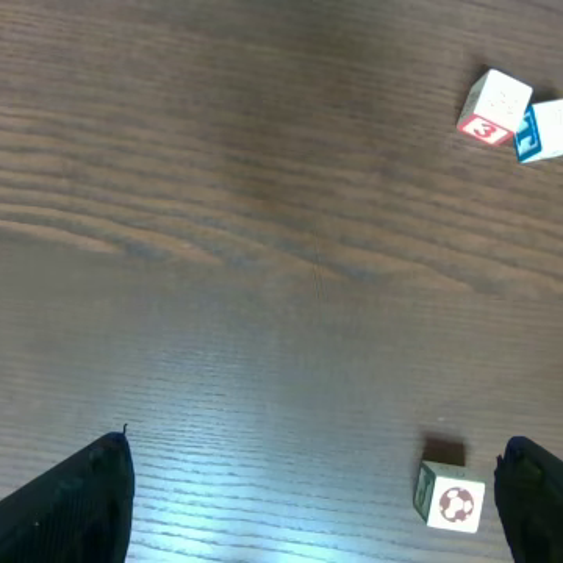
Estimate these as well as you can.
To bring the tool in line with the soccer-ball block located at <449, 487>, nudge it right.
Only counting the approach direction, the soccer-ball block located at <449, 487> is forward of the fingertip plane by 13.8cm.
